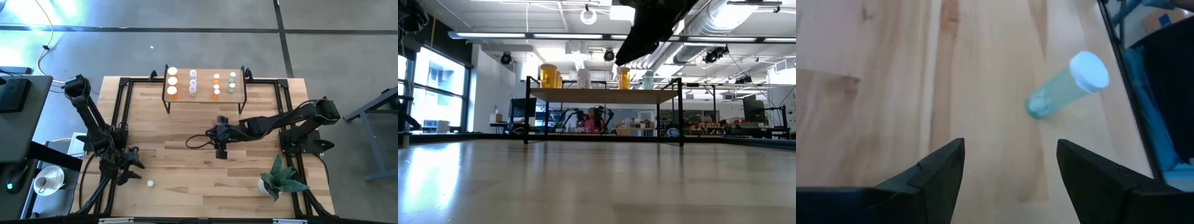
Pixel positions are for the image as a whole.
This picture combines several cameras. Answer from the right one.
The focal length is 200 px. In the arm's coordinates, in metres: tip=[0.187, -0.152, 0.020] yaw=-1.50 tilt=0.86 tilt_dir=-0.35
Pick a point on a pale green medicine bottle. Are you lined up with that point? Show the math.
Pale green medicine bottle: at (1064, 88)
Going straight down, the gripper lands at: (982, 162)
Gap right in the picture ≈ 0.043 m
Gap up in the picture ≈ 0.048 m
Picture right, in the arm's axes = (cos(yaw), sin(yaw)) = (cos(-1.50), sin(-1.50)) = (0.071, -0.997)
Picture up, in the arm's axes = (-sin(yaw), cos(yaw)) = (0.997, 0.071)
Move = gap right × picture right + gap up × picture up = 0.043 × (0.071, -0.997) + 0.048 × (0.997, 0.071) = (0.051, -0.039) m
New position = tip + move = (0.187, -0.152) + (0.051, -0.039) = (0.238, -0.191) m
Length of the move = √(0.051² + (-0.039)²) = 0.064 m
Lined up (within 0.02 m)? 0.064 ≥ 0.02, so no
